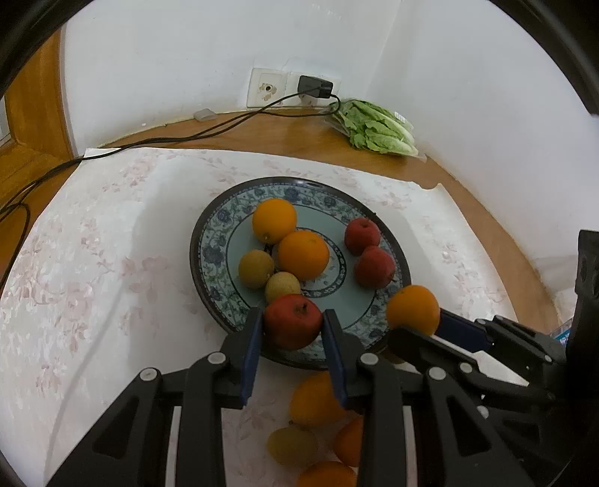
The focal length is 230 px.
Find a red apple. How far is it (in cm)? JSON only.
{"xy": [293, 321], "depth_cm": 10.5}
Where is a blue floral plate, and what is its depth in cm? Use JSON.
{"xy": [213, 259], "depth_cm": 15.5}
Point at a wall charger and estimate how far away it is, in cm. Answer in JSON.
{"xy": [315, 87], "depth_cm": 37.6}
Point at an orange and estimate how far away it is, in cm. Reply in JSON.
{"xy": [413, 309], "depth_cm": 11.4}
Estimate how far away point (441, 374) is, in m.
0.06
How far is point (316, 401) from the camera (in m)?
0.10
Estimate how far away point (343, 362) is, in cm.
7.7
